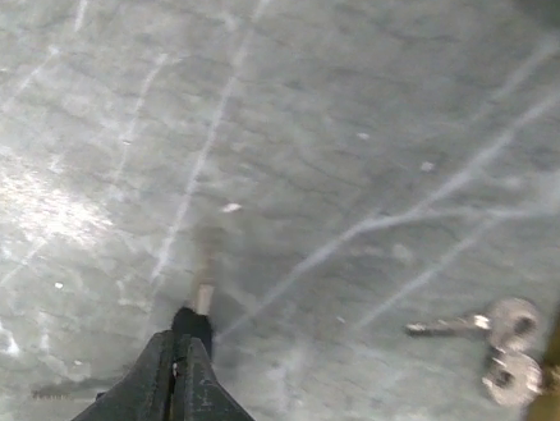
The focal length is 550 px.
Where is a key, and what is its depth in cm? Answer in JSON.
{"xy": [510, 379], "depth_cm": 19.4}
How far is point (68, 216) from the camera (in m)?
0.18
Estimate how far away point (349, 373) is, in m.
0.20
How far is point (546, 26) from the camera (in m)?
0.16
